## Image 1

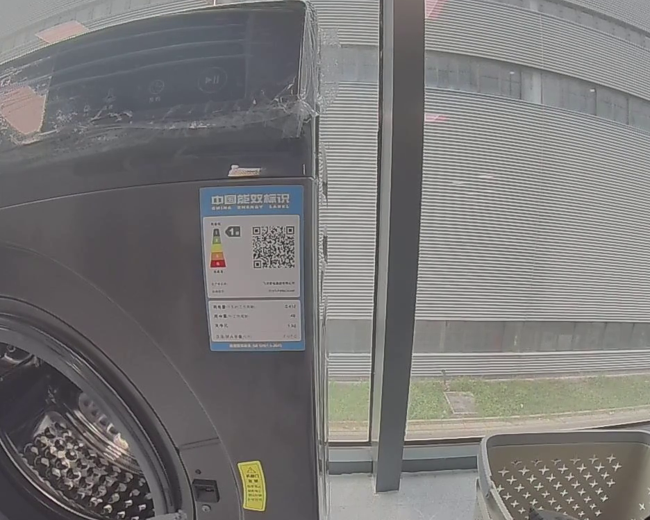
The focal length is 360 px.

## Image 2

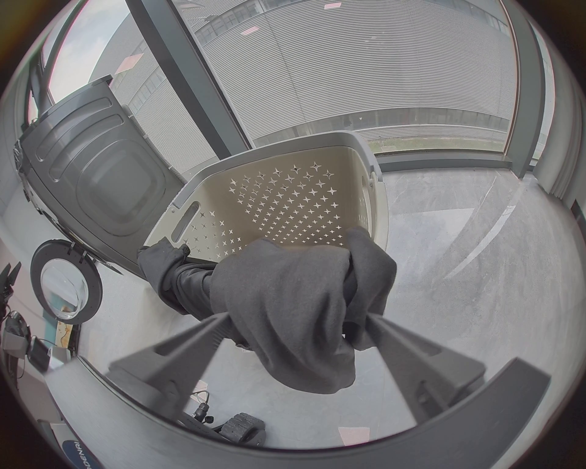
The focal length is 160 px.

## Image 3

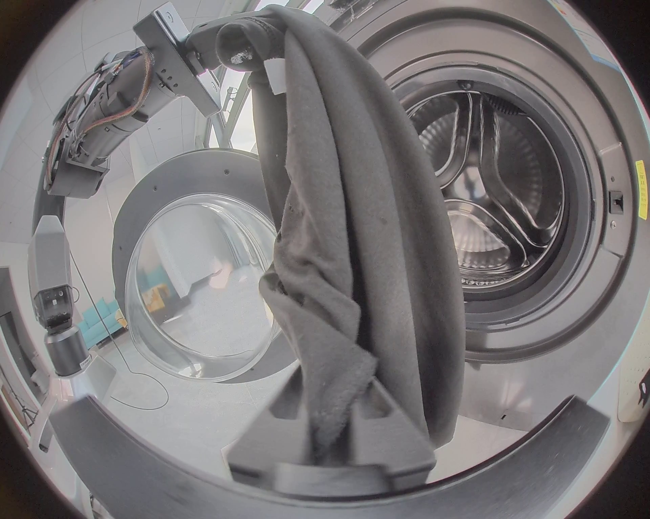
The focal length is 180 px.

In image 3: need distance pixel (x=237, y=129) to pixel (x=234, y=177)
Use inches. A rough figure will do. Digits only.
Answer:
90
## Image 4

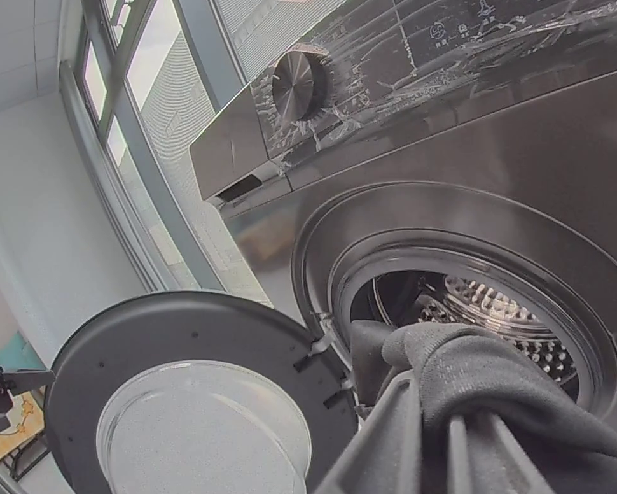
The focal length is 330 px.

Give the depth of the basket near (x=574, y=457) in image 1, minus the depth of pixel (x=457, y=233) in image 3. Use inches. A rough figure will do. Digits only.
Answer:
3
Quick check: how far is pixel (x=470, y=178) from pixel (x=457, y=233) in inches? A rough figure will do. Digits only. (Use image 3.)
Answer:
6
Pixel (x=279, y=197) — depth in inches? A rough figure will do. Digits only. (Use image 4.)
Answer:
15
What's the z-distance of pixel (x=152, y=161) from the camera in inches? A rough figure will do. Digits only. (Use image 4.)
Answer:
103
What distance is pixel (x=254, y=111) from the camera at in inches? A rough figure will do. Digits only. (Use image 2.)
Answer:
22
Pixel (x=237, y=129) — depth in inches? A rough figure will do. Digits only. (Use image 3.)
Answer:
67
